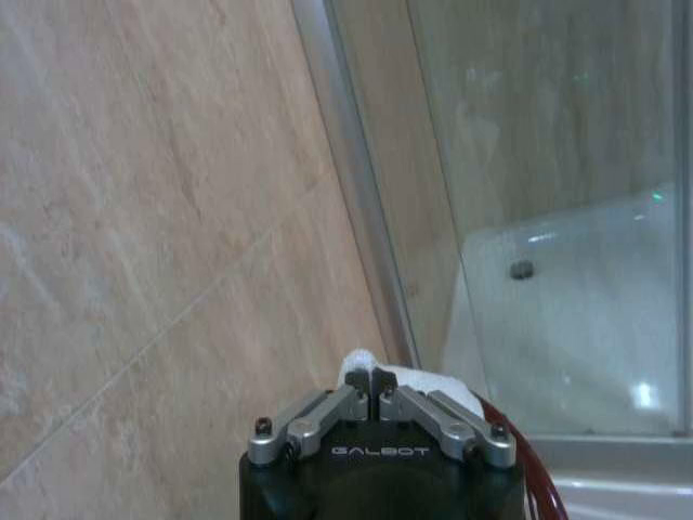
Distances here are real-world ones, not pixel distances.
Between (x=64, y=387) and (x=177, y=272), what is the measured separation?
0.078m

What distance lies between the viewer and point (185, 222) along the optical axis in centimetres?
24.5

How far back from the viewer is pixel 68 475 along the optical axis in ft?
0.574

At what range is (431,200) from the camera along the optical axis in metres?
0.449

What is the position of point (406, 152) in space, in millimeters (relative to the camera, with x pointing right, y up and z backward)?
(70, 106, -439)

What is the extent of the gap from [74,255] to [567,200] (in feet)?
1.470

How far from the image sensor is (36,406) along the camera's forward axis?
166 mm

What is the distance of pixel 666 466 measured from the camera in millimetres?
450

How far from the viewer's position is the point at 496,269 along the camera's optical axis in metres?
0.451

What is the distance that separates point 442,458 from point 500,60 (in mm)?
358

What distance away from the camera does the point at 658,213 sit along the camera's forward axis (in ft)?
1.210

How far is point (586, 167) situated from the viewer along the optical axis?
14.94 inches

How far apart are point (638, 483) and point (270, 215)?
54.3cm

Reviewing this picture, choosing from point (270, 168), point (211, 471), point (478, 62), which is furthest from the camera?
point (478, 62)

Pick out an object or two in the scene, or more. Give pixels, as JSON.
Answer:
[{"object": "towel", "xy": [406, 377]}]

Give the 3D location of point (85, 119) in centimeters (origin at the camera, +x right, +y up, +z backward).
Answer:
(-14.7, 6.1, -19.5)

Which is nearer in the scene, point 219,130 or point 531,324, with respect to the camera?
point 219,130

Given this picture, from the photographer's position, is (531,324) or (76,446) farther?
(531,324)
